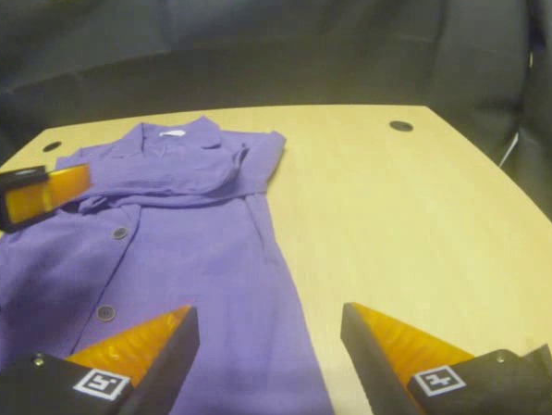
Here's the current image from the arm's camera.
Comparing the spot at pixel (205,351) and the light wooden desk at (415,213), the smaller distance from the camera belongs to the spot at pixel (205,351).
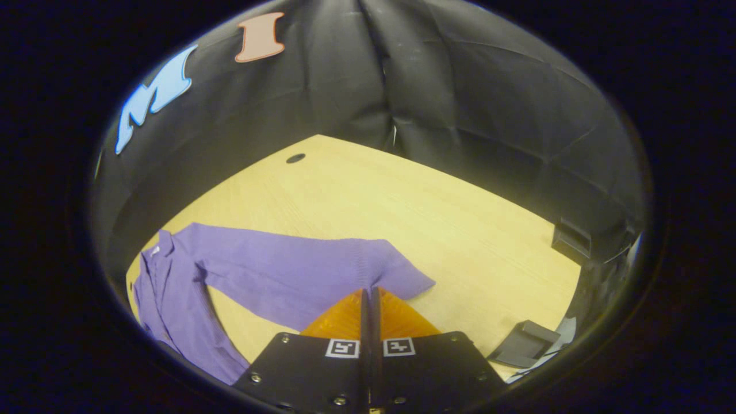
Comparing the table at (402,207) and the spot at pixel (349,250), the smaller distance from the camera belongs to the spot at pixel (349,250).
